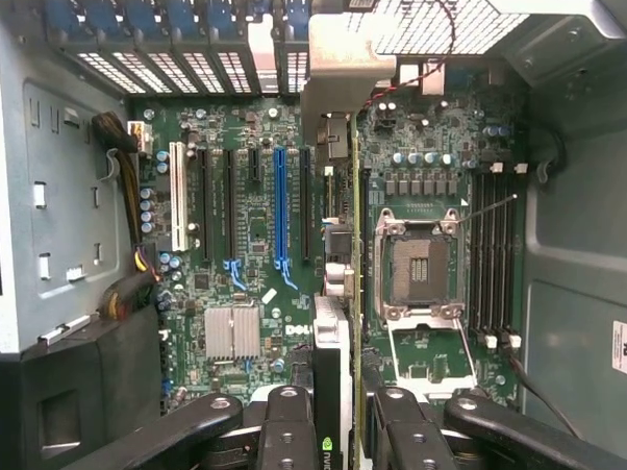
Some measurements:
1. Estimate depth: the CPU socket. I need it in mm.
347
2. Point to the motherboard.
(248, 225)
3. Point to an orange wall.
not visible
